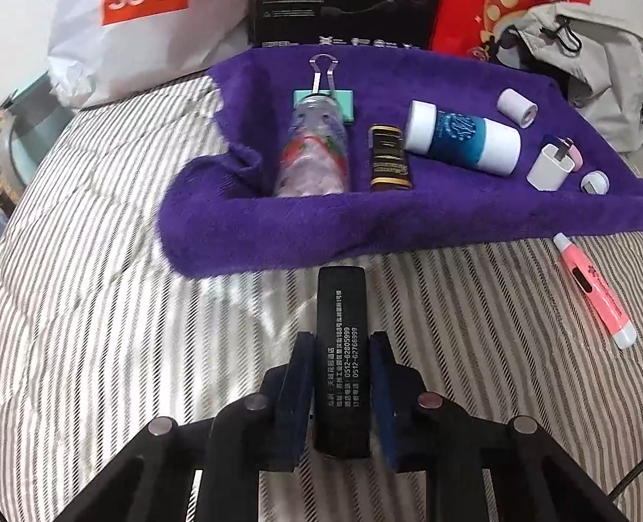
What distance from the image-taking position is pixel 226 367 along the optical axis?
0.123m

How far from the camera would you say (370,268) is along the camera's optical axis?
0.151m

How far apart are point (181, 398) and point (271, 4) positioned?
1.169 ft

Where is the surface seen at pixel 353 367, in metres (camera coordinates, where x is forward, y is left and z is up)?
(0.107, -0.011, -0.038)

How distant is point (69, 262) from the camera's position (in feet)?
0.493

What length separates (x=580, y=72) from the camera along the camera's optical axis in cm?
20.3

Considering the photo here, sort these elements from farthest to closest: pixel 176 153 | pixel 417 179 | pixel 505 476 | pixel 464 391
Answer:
pixel 176 153
pixel 417 179
pixel 464 391
pixel 505 476

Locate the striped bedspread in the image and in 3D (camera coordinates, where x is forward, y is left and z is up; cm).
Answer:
(89, 341), at (12.4, 11.8, -4.0)

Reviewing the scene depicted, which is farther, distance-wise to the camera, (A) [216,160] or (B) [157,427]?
(A) [216,160]

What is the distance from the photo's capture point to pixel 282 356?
12.6cm

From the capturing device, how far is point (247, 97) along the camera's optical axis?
183mm

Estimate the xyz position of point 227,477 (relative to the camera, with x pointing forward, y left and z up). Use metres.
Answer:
(0.052, 0.020, -0.044)

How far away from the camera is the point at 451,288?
0.146 meters

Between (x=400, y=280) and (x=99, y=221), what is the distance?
0.618 feet

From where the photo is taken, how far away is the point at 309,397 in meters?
0.091

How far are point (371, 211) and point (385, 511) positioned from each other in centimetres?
12.1

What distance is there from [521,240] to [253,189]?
15.4cm

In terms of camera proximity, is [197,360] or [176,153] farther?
[176,153]
